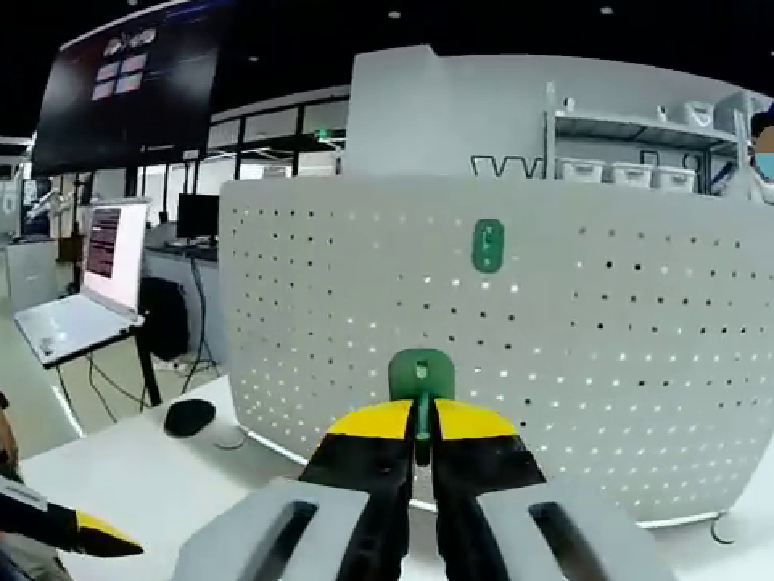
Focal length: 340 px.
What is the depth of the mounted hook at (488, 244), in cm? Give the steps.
Physical span ≈ 4.4 cm
Edge pixels: (488, 219), (488, 272)
Apparent span = 272 - 219 = 53 px
Distance from the camera = focal length × physical span / apparent span = 340 × 4.4 / 53 = 28.2 cm
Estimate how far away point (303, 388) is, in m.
0.36
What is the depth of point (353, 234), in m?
0.32
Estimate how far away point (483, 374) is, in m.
0.28
